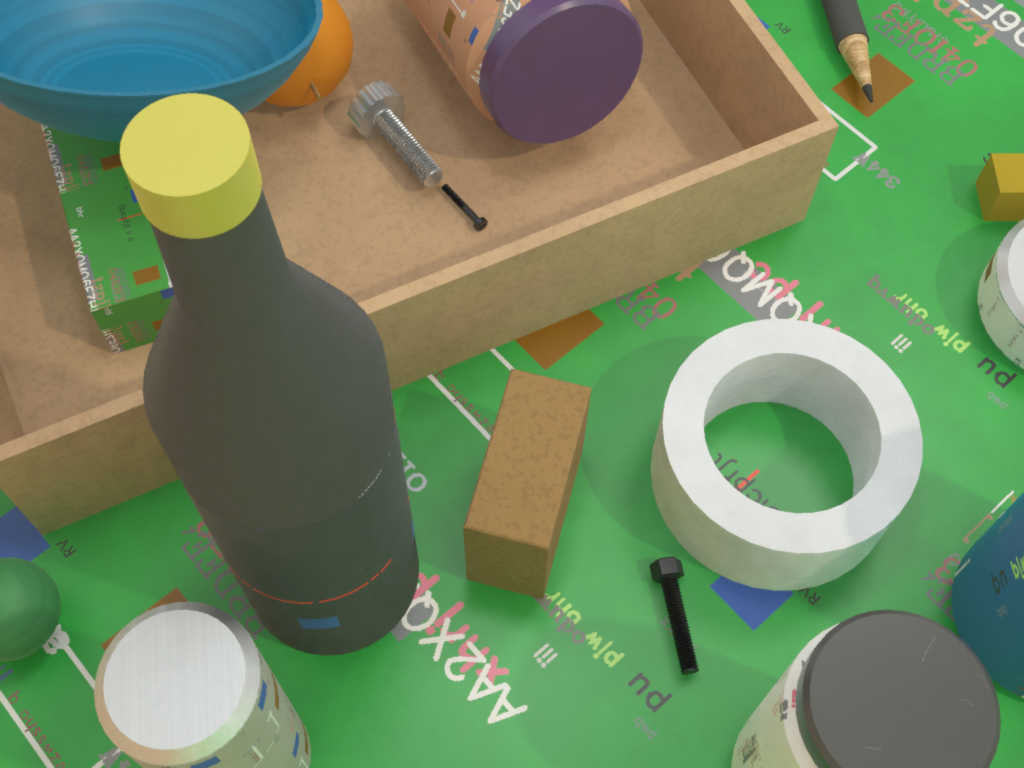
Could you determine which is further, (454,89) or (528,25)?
(454,89)

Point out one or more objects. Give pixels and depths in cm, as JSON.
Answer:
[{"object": "bowl", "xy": [145, 56], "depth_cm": 62.1}, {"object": "bottle", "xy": [269, 393], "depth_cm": 35.9}]

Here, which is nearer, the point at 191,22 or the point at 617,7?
the point at 617,7

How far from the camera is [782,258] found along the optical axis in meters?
0.64

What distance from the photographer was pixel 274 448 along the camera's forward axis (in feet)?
1.22

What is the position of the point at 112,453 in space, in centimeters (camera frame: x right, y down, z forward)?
(-16.9, 2.9, 53.8)

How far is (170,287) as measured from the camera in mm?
579

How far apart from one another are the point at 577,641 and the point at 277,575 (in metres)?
0.15

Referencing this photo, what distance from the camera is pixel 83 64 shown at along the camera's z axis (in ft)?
2.00

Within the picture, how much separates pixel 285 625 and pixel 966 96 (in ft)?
1.51

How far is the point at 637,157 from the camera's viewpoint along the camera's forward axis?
0.67 metres

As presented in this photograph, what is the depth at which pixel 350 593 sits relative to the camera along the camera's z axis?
48.2cm

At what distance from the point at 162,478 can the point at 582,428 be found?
0.19 metres

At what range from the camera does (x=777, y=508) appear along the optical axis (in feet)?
1.90

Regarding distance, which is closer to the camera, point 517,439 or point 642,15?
point 517,439

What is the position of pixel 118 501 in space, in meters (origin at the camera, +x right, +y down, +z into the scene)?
(-0.178, 0.053, 0.574)

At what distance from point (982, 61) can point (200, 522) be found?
0.48 meters

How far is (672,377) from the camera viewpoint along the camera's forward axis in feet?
2.00
